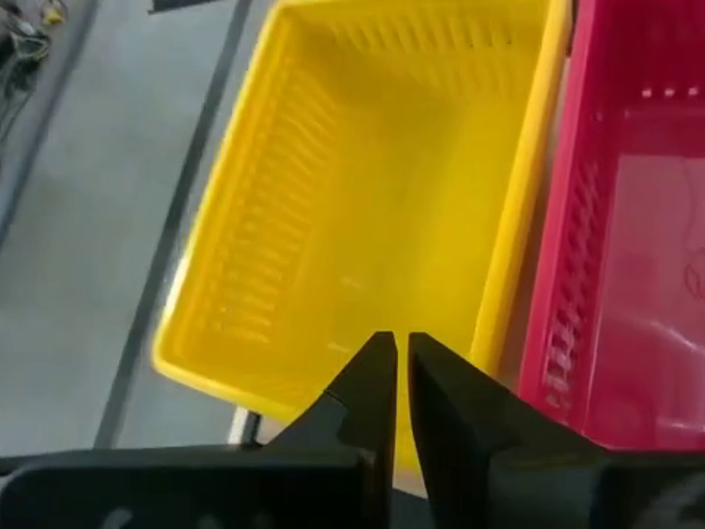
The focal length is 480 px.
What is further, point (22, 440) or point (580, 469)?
point (22, 440)

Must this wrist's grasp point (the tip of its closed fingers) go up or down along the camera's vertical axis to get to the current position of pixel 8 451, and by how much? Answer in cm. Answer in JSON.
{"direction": "down", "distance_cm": 65.4}

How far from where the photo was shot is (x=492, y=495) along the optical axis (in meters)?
0.056

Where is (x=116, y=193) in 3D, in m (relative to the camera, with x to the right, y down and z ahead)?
(-0.919, -0.277, 1.859)

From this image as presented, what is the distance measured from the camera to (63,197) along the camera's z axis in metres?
1.997

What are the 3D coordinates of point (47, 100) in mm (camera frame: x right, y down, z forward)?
(-1452, -780, 2269)

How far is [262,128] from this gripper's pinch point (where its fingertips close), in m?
0.132

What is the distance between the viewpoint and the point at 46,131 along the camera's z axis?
2.201 m

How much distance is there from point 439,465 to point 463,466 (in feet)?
0.037

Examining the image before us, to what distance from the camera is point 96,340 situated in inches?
66.09

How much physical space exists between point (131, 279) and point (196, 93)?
0.746m

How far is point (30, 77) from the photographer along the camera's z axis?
2.408m

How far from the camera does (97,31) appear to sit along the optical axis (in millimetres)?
2255

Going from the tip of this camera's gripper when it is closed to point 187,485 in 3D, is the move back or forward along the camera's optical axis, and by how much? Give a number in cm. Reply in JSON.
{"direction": "back", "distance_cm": 7.4}

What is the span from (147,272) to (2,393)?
2.587 feet

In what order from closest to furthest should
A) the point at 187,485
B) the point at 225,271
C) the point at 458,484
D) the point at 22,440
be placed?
the point at 187,485, the point at 458,484, the point at 225,271, the point at 22,440

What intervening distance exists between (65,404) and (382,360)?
1.917 meters

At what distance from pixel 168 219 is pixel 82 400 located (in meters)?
0.683

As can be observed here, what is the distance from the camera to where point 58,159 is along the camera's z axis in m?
2.095

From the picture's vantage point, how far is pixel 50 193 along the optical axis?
2044 millimetres

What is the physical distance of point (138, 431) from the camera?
1482mm

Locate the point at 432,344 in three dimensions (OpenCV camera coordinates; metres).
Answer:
(0.016, 0.016, 0.096)

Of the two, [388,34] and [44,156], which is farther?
[44,156]

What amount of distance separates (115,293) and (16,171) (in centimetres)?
102.5

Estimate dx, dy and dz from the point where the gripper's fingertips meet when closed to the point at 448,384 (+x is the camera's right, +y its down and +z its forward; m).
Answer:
(0.004, -0.001, -0.032)

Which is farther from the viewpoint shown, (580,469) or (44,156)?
(44,156)

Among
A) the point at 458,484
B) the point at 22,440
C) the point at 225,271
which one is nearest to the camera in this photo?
the point at 458,484
